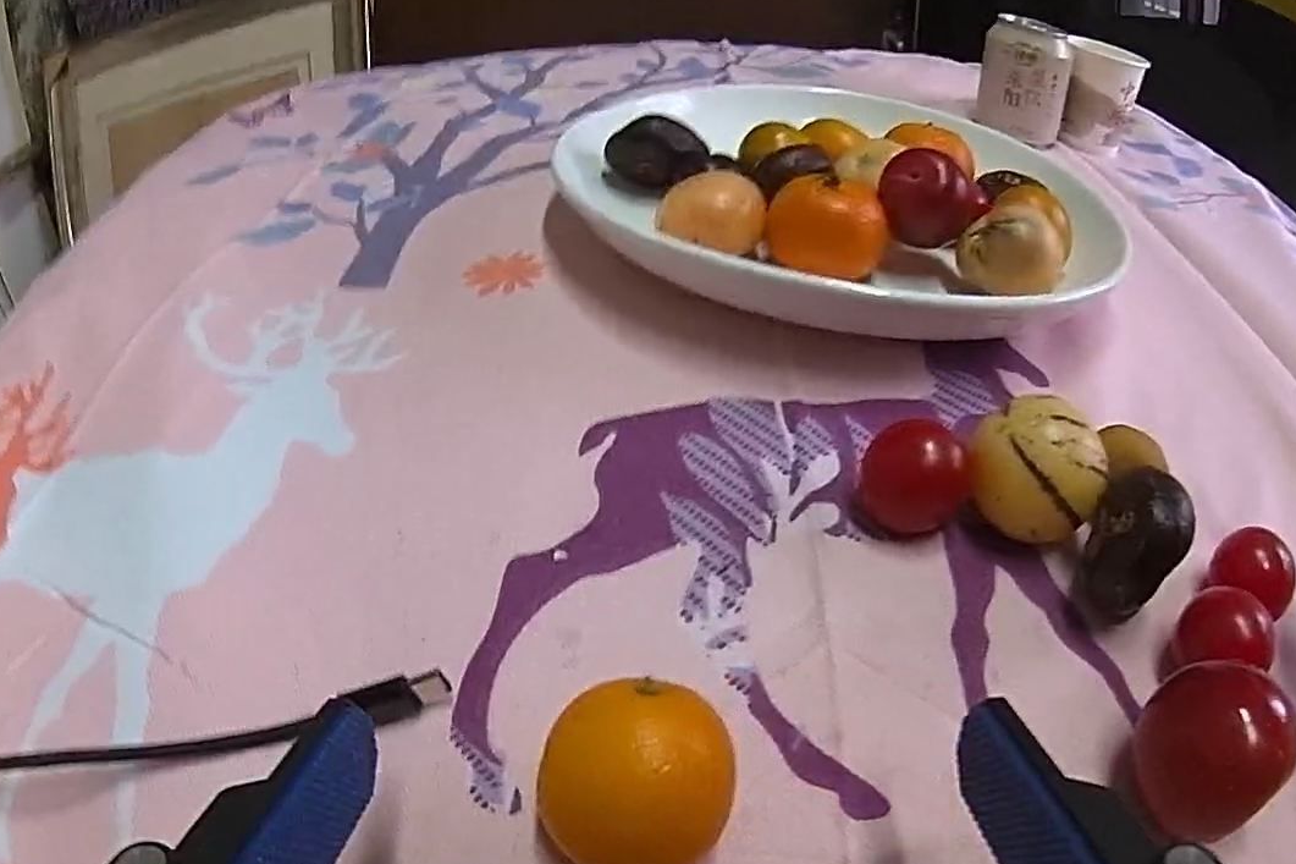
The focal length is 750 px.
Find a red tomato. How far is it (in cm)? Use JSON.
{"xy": [916, 474], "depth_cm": 18.3}
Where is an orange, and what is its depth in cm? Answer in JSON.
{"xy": [638, 766], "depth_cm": 11.9}
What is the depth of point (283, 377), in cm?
24.0
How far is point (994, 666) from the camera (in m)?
0.17
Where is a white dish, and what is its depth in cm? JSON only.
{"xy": [909, 297], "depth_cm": 20.9}
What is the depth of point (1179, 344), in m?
0.27
